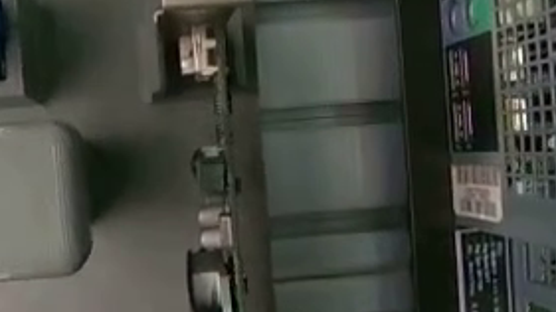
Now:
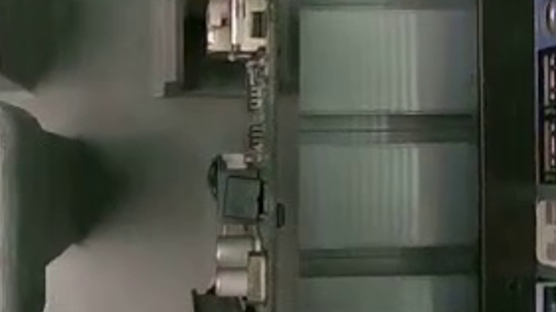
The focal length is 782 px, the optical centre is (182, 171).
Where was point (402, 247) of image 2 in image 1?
[350, 210]
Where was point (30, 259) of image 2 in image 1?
[84, 219]
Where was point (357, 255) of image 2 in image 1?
[315, 219]
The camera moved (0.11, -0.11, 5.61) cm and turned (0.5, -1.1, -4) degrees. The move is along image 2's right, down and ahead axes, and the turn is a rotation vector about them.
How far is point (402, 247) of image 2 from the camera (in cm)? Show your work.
Same point in image 1: (350, 210)
Lens distortion: small
Corrected for the turn = (350, 210) rotated by (-0.5, 1.1, 4) degrees = (362, 229)
Shift in x = 362 - 402 = -40 px
Pixels from centre = 362 - 182 = 180 px
Depth = (focal length × move right - pixels from centre × move ahead) / shift = (782 × 0.11 - 180 × 5.61) / (-40) = (86.02 - 1009.8) / (-40) = -923.78 / (-40) = 23.1 cm
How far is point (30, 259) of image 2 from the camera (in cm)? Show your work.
Same point in image 1: (84, 219)
Lens distortion: small
Corrected for the turn = (84, 219) rotated by (-0.5, 1.1, 4) degrees = (96, 219)
Shift in x = 96 - 30 = 66 px
Pixels from centre = 96 - 182 = -86 px
Depth = (focal length × move right - pixels from centre × move ahead) / shift = (782 × 0.11 - (-86) × 5.61) / 66 = (86.02 - (-482.46)) / 66 = 568.48 / 66 = 8.6 cm
